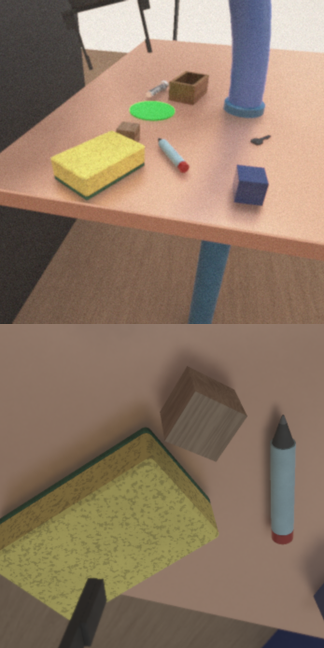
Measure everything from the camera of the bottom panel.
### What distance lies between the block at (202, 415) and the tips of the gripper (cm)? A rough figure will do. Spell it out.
eleven centimetres

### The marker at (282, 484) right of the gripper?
yes

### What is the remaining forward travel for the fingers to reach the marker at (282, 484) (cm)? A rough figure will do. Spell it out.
fourteen centimetres

